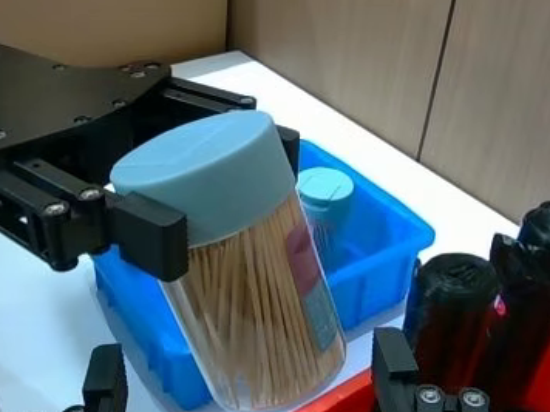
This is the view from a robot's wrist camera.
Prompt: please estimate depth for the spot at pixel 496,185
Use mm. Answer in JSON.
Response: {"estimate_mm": 639}

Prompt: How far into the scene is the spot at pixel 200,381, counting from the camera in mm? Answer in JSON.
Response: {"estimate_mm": 413}

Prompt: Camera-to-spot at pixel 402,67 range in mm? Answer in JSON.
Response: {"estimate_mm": 687}

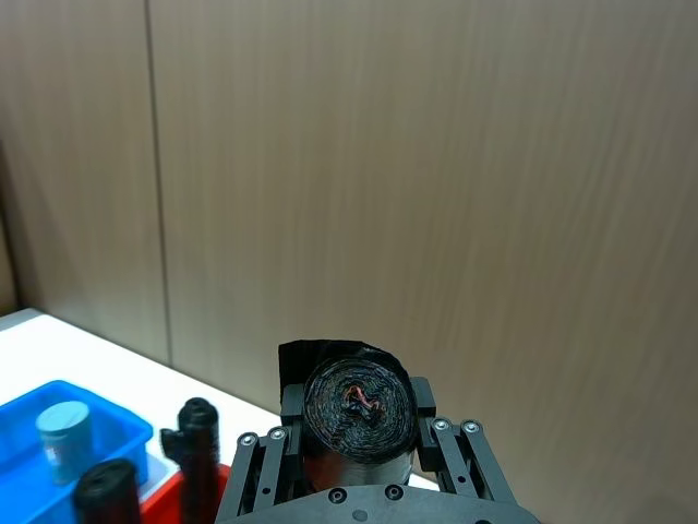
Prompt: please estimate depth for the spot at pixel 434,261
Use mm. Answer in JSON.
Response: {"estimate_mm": 458}

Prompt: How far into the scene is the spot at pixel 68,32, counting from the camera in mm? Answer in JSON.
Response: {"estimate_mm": 593}

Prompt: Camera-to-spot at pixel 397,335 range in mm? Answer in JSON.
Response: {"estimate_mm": 505}

